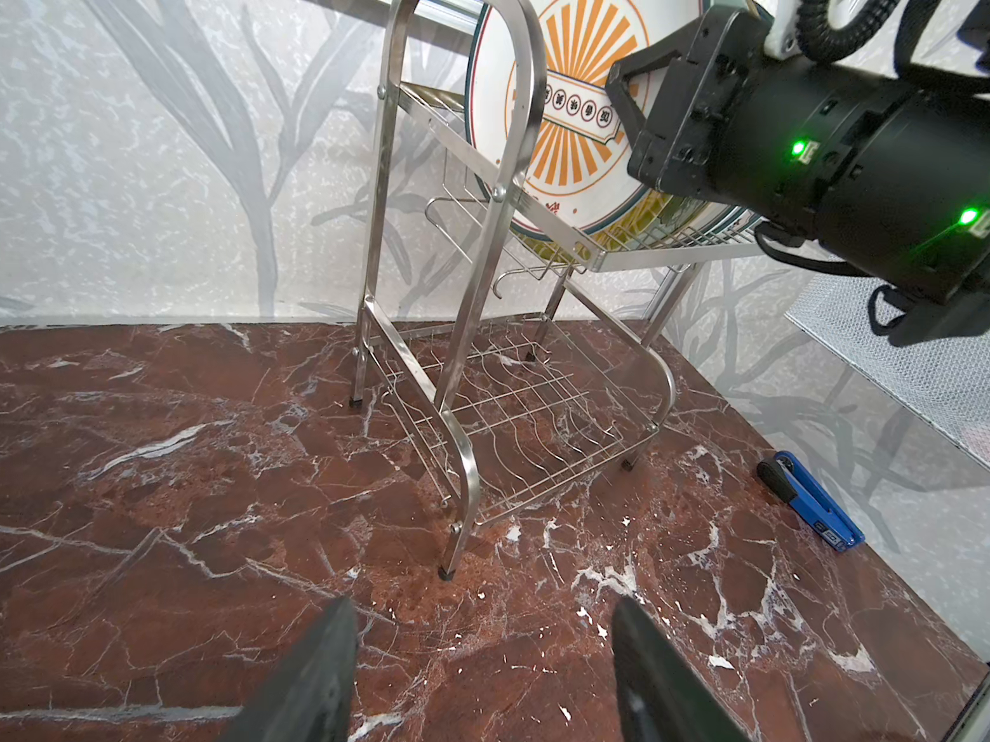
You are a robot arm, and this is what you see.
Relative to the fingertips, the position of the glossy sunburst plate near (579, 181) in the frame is higher.
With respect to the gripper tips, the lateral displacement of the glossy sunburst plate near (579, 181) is 6 cm to the right.
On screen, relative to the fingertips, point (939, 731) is lower.
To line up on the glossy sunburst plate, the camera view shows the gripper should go up.
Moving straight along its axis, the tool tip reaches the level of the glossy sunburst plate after 26 cm.
